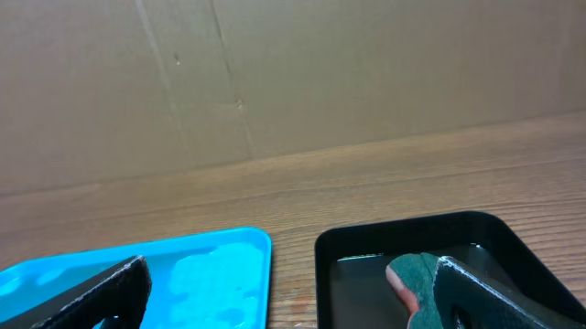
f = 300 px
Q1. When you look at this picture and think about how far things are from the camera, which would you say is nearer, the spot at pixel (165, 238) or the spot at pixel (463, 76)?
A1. the spot at pixel (165, 238)

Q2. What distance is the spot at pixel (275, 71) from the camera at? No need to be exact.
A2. 574 mm

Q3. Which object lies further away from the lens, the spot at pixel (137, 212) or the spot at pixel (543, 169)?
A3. the spot at pixel (137, 212)

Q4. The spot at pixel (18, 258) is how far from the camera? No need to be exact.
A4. 480 mm

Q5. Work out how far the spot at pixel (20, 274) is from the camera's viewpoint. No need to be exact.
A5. 424 mm

